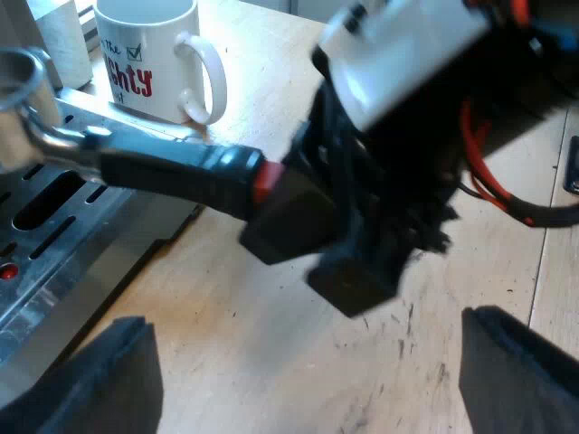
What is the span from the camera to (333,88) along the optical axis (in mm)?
179

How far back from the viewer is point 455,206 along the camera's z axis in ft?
1.425

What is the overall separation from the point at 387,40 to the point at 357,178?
43 mm

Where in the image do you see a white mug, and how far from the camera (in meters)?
[150, 58], 0.433 meters

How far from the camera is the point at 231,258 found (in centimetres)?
38.6

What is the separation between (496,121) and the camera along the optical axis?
16.7 cm

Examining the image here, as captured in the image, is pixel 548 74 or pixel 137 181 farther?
pixel 137 181

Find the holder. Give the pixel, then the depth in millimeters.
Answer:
[172, 172], 237 millimeters

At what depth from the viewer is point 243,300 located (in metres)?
0.362

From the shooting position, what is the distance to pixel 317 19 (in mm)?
1344

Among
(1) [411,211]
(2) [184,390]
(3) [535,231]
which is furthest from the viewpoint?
(3) [535,231]

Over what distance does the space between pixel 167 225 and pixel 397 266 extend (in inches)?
9.49

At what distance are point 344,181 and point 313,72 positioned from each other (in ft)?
1.390

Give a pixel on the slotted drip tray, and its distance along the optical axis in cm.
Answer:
[54,225], 32.2 cm

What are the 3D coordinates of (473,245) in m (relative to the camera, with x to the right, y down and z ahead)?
(0.131, 0.011, 0.408)

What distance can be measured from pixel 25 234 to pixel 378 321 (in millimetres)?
220

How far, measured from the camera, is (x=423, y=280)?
383 mm

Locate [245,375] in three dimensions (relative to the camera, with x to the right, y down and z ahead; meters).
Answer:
(-0.030, 0.086, 0.325)

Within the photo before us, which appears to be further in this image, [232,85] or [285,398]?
[232,85]

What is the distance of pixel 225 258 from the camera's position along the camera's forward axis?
0.386 m
